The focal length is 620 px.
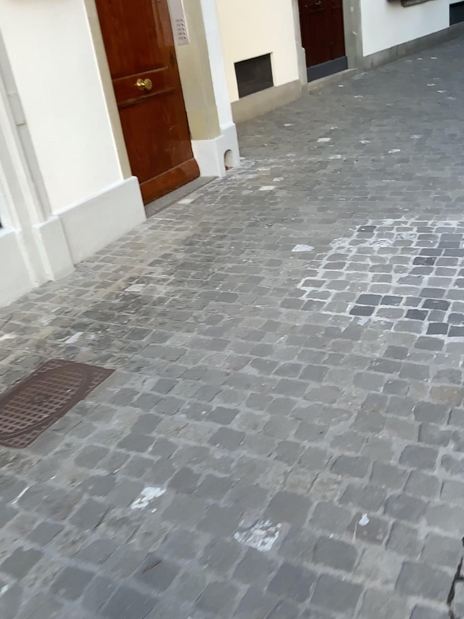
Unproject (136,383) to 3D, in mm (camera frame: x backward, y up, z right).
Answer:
(-2385, -289, -369)

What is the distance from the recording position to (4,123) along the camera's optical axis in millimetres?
3162

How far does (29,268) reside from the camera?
339cm

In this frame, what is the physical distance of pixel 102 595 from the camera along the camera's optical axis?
1522 mm

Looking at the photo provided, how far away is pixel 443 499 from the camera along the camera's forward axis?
1.66 metres

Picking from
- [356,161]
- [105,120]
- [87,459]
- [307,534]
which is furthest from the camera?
[356,161]

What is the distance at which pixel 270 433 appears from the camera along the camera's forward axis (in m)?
2.01

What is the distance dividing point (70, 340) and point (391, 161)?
300 centimetres

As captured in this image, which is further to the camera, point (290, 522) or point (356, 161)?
point (356, 161)

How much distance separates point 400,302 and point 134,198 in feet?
6.94

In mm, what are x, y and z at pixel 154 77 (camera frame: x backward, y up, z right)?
(-4525, 1696, -569)

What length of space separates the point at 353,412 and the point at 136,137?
9.99ft

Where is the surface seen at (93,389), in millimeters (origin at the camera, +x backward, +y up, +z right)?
(-2403, -314, -542)

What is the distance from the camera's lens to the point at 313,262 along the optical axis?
3.20 m

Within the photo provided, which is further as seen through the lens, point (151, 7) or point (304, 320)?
point (151, 7)

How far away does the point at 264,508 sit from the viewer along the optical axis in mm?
1722

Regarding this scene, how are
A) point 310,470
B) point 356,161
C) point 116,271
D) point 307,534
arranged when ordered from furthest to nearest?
1. point 356,161
2. point 116,271
3. point 310,470
4. point 307,534

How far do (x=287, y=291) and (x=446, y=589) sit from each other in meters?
1.69

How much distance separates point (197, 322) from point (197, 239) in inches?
43.6

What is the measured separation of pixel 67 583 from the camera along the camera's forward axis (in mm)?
1567

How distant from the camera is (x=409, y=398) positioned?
2.08m

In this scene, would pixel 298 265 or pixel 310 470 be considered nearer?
pixel 310 470

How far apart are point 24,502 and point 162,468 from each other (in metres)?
0.43
